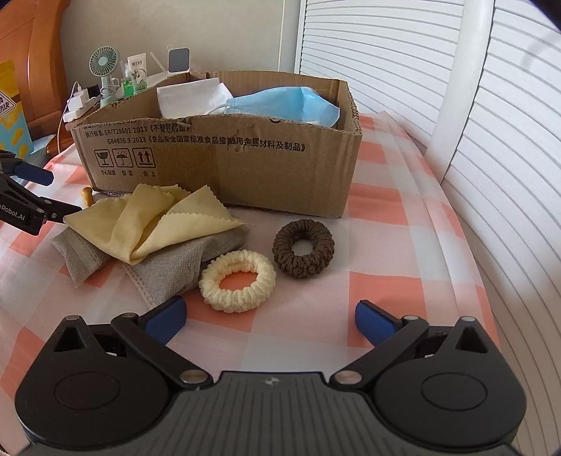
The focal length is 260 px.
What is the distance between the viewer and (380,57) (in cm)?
41.7

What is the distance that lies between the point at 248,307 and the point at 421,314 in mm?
113

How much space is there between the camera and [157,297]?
143mm

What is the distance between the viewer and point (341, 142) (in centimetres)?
15.8

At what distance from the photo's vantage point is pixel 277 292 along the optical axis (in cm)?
16.4

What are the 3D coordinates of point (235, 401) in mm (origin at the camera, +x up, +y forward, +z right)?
(-33, 46, -8)

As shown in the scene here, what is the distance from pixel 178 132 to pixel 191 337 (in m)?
0.140

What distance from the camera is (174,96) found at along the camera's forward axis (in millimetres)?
289

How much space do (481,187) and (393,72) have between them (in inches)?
11.98

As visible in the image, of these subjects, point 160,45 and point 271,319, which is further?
point 160,45

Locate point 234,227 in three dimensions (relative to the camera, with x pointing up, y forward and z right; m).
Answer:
(0.009, 0.173, -0.025)

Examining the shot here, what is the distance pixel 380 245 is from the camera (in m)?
0.191

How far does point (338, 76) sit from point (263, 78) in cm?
38.2

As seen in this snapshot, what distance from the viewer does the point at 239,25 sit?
2.341 ft

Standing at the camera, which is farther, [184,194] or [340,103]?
[340,103]

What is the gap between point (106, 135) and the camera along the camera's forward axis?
0.579 feet

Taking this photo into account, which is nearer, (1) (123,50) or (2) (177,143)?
(2) (177,143)

